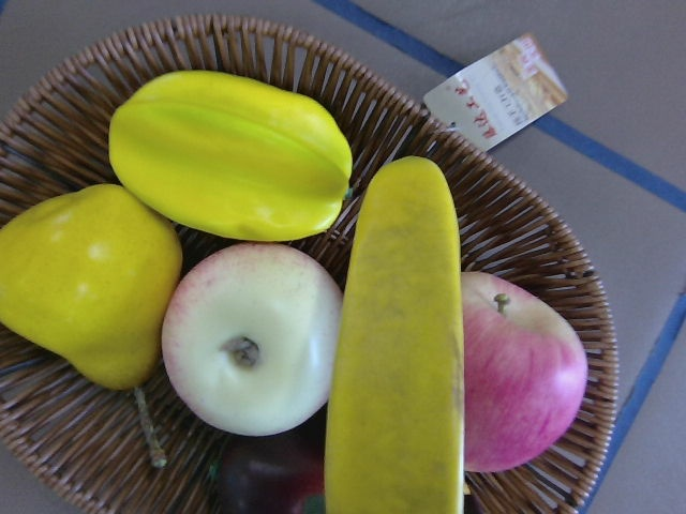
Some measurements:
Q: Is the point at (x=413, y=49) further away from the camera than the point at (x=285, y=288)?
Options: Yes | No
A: Yes
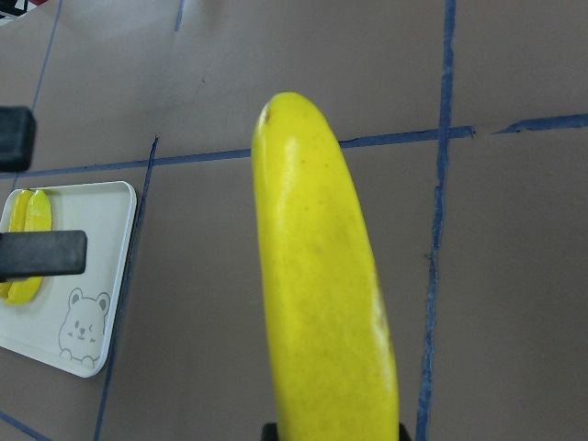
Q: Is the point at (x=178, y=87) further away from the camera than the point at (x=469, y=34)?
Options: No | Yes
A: Yes
